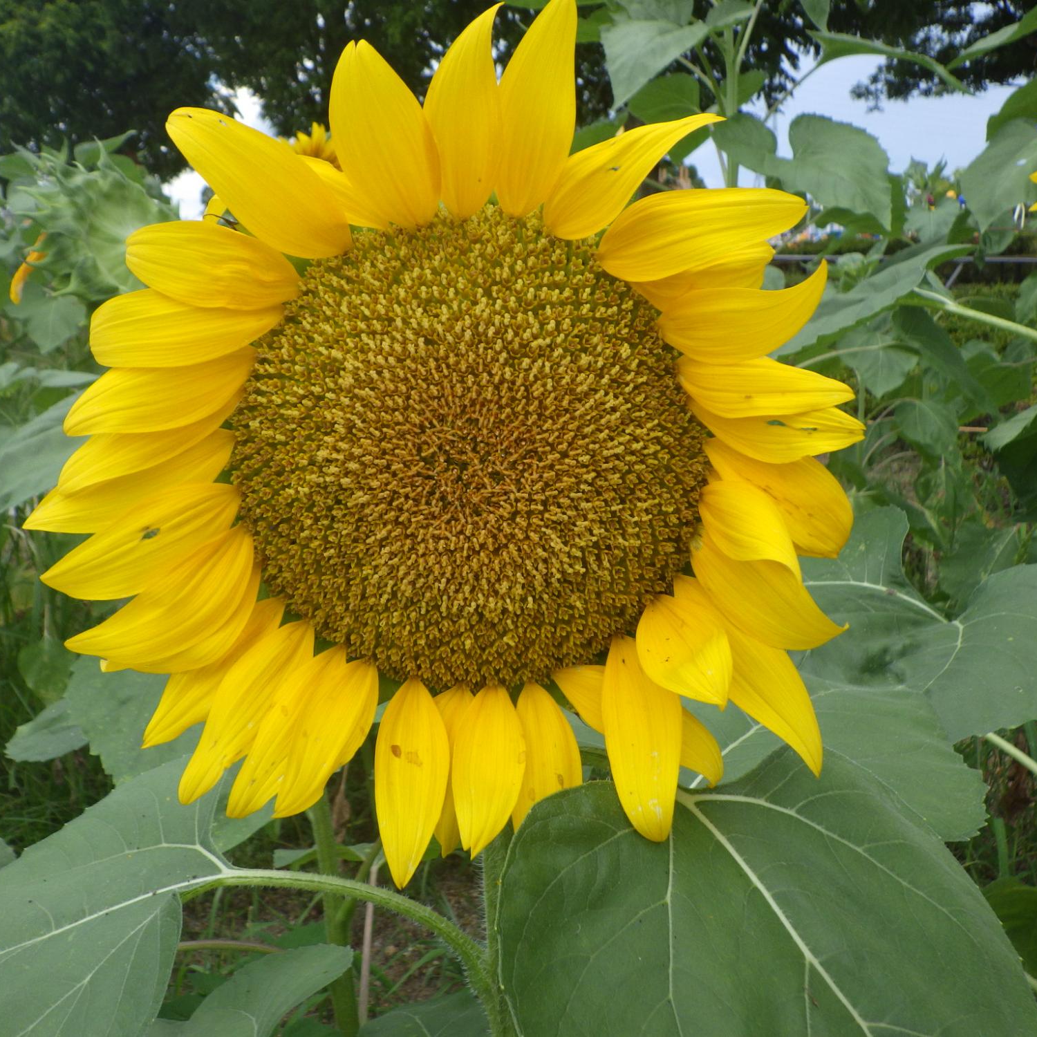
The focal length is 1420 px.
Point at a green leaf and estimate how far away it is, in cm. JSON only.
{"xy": [974, 648], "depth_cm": 59.8}
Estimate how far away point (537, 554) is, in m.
0.451
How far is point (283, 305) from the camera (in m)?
0.470
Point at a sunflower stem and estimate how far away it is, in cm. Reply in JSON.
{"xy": [1010, 328], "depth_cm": 84.9}
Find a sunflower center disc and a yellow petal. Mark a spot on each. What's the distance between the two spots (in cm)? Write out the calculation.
Sunflower center disc: at (469, 452), depth ≈ 45.3 cm
Yellow petal: at (641, 740), depth ≈ 44.4 cm
Offset across the image ≈ 10.5 cm
Depth offset = 45.3 - 44.4 = 0.9 cm
Distance = sqrt(offset across the image^2 + depth offset^2) = sqrt(10.5^2 + 0.9^2) = 10.5 cm
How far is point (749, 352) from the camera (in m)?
0.436
